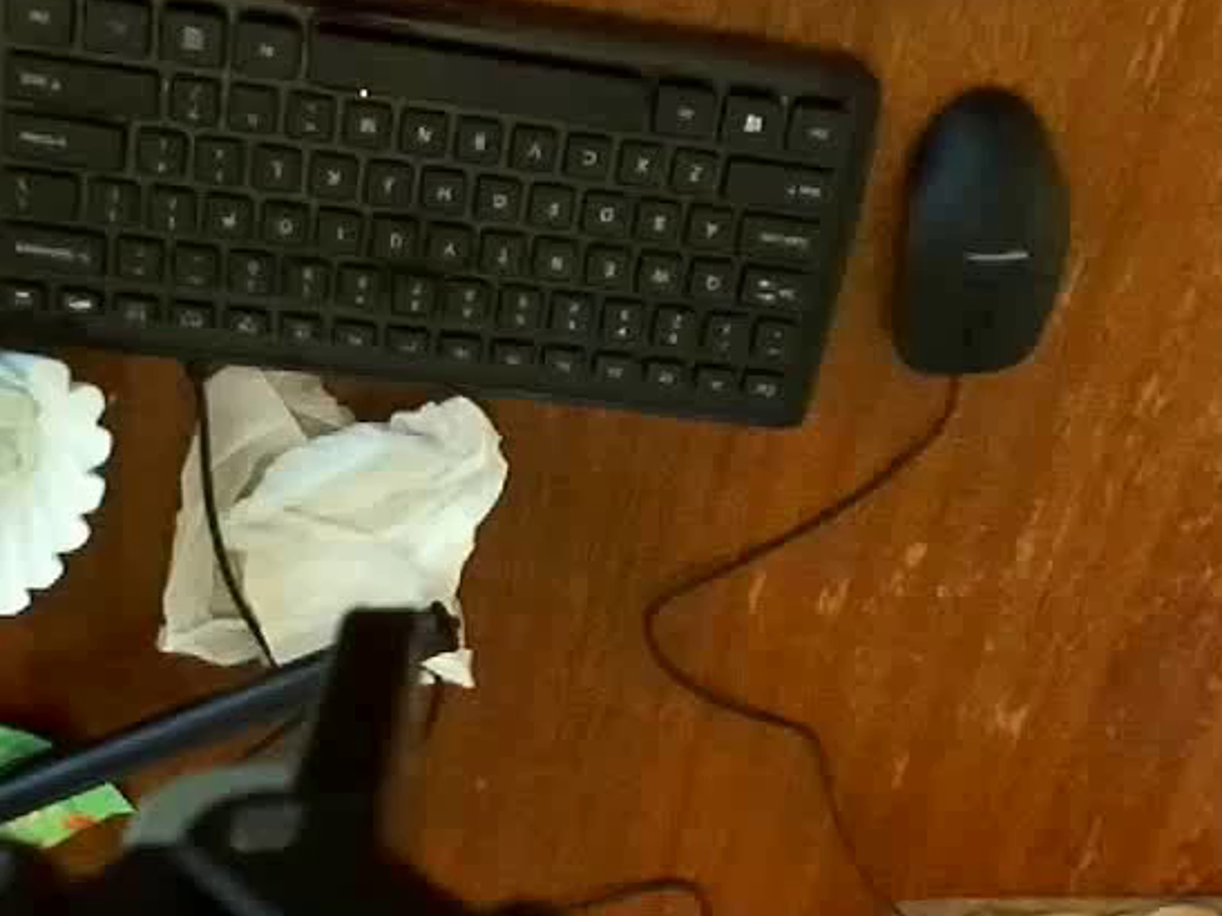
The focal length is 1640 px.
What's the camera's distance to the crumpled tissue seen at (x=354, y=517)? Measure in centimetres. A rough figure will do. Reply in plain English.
Measured from the camera, the crumpled tissue seen at (x=354, y=517) is 62 centimetres away.
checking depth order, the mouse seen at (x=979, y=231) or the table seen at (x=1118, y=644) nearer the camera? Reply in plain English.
Of the mouse seen at (x=979, y=231) and the table seen at (x=1118, y=644), the one in front from the camera's view is the mouse.
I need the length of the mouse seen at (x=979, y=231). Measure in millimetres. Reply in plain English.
Lengthwise, the mouse seen at (x=979, y=231) comes in at around 106 millimetres.
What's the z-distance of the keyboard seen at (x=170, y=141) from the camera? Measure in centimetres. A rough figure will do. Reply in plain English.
The camera sees the keyboard seen at (x=170, y=141) at a depth of 54 centimetres.
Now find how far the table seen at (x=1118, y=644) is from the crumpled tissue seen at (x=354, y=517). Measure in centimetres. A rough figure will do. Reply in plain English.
Straight-line distance, the crumpled tissue seen at (x=354, y=517) to the table seen at (x=1118, y=644): 35 centimetres.
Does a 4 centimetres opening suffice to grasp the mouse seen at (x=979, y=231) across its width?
no
